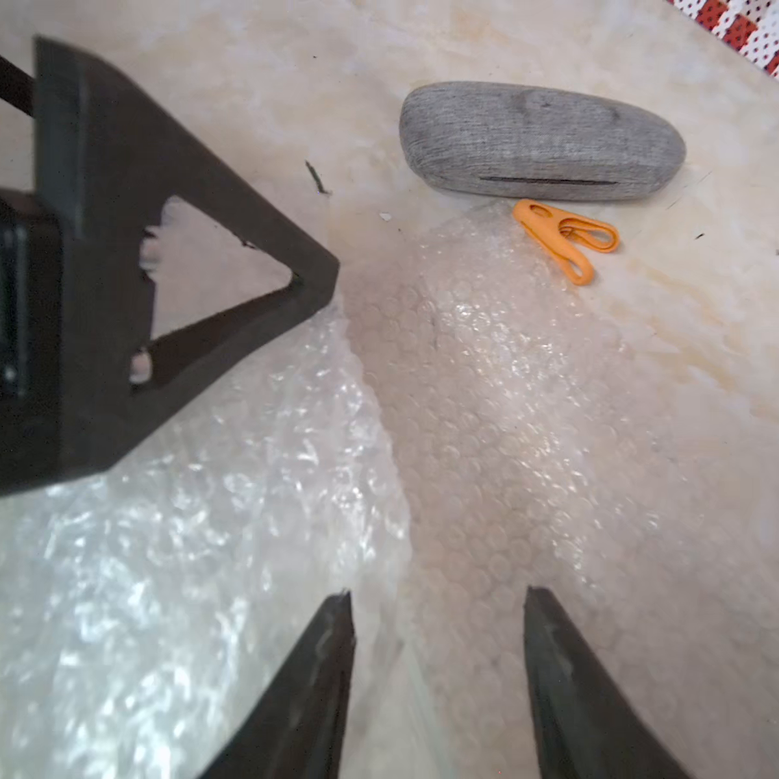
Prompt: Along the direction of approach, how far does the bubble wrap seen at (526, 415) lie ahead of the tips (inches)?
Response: Around 4.6 in forward.

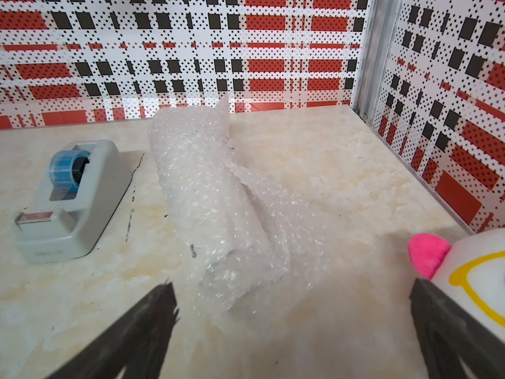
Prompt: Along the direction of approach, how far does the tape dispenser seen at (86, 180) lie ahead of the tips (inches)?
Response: Around 5.8 in forward.

